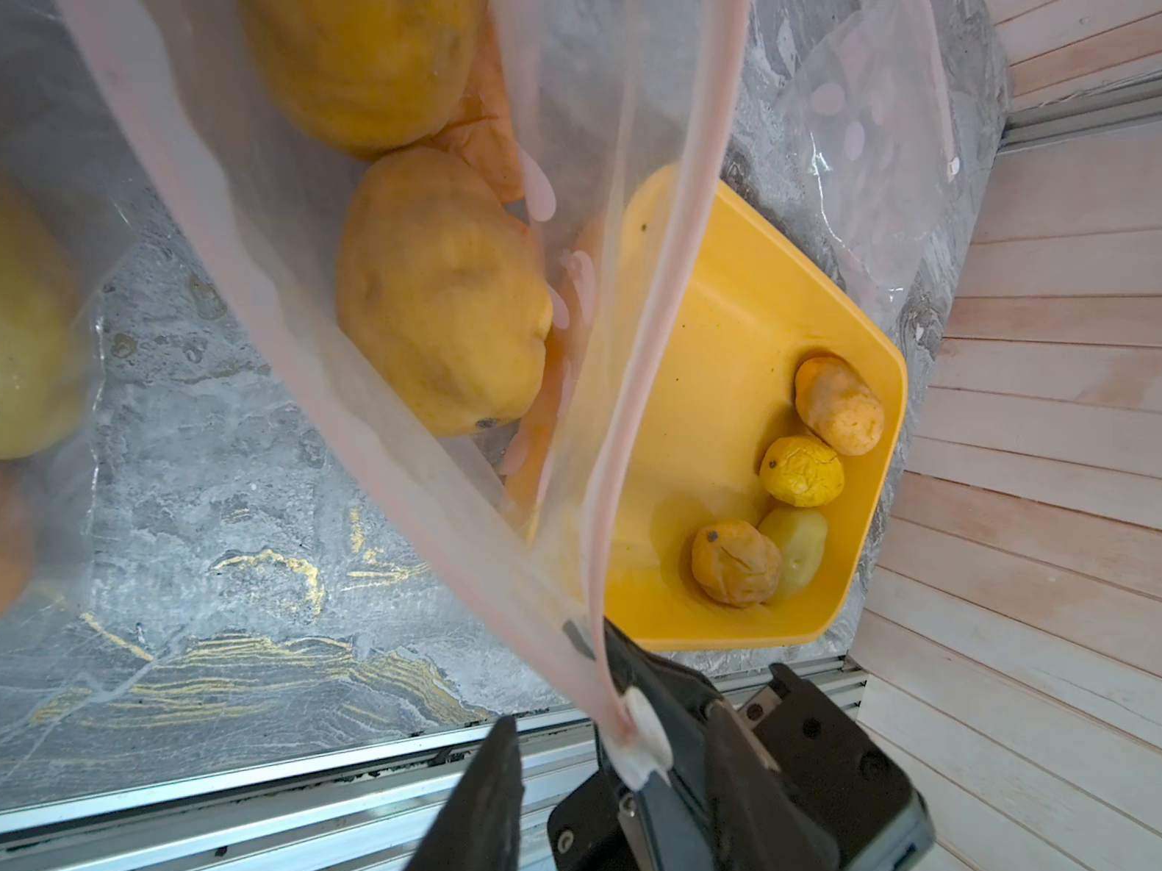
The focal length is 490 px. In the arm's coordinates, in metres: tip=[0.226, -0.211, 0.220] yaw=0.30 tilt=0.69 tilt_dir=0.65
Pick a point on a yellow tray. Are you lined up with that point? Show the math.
Yellow tray: pixel (766, 314)
Where the gripper would land if lowered straight down: (368, 474)
Offset right in the image ≈ 0.292 m
Offset up in the image ≈ 0.074 m
Image right, in the arm's axes = (cos(yaw), sin(yaw)) = (cos(0.30), sin(0.30)) = (0.955, 0.296)
Image up, in the arm's axes = (-sin(yaw), cos(yaw)) = (-0.296, 0.955)
Move = offset right · image right + offset up · image up = 0.292 · (0.955, 0.296) + 0.074 · (-0.296, 0.955) = (0.257, 0.157) m
New position = tip + move = (0.226, -0.211) + (0.257, 0.157) = (0.483, -0.054) m
Length of the move = √(0.257² + 0.157²) = 0.301 m
Lined up (within 0.02 m)? 0.301 ≥ 0.02, so no
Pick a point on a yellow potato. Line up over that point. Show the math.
Yellow potato: pixel (442, 289)
Where the gripper would land if lowered straight down: (368, 474)
Offset right in the image ≈ 0.007 m
Offset up in the image ≈ 0.080 m
Image right, in the arm's axes = (cos(yaw), sin(yaw)) = (cos(0.30), sin(0.30)) = (0.955, 0.296)
Image up, in the arm's axes = (-sin(yaw), cos(yaw)) = (-0.296, 0.955)
Move = offset right · image right + offset up · image up = 0.007 · (0.955, 0.296) + 0.080 · (-0.296, 0.955) = (-0.017, 0.078) m
New position = tip + move = (0.226, -0.211) + (-0.017, 0.078) = (0.209, -0.133) m
Length of the move = √((-0.017)² + 0.078²) = 0.080 m
Lined up before the move (within 0.02 m)? 0.080 ≥ 0.02, so no
